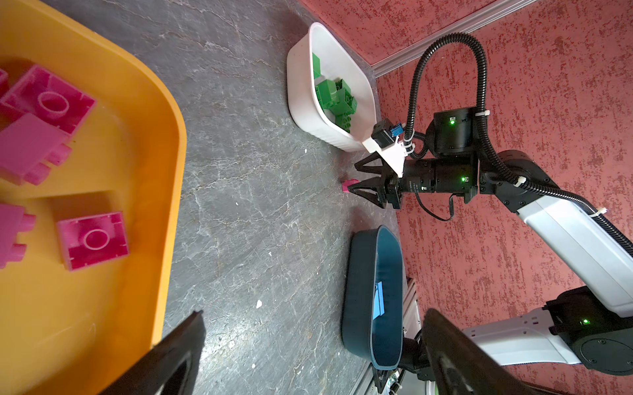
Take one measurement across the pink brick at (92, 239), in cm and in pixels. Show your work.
True size ≈ 3.2 cm
Edge pixels: (88, 216), (97, 263)
Size in pixels = √((97 − 88)² + (263 − 216)²) = 48 px
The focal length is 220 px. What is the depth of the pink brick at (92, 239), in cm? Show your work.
Distance from the camera = focal length × true size ÷ size in pixels = 220 × 3.2 ÷ 48 = 14.7 cm
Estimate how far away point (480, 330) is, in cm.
42.6
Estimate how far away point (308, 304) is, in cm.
35.5
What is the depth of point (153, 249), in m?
0.158
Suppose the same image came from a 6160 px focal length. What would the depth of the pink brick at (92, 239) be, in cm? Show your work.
Distance from the camera = focal length × true size ÷ size in pixels = 6160 × 3.2 ÷ 48 = 410.7 cm
